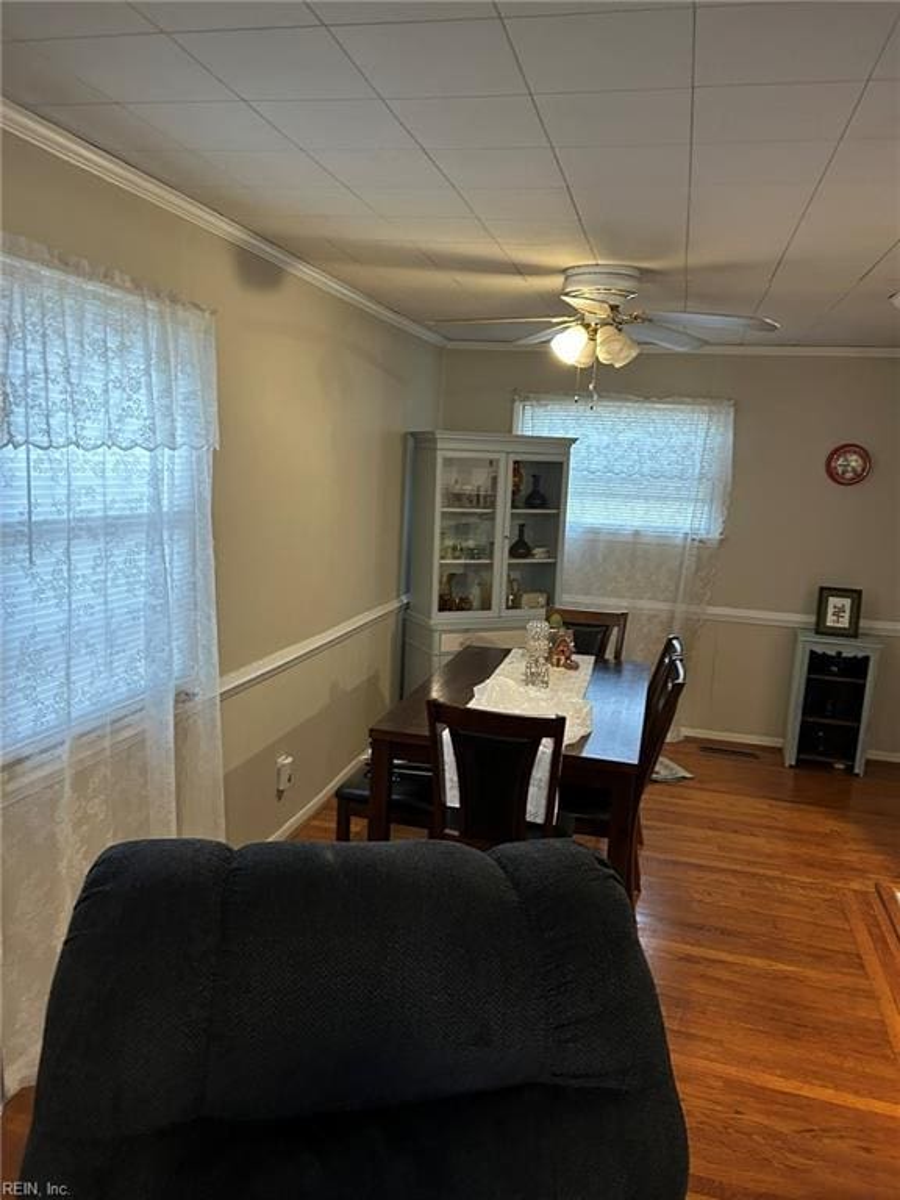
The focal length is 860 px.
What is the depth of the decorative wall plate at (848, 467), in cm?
483.2
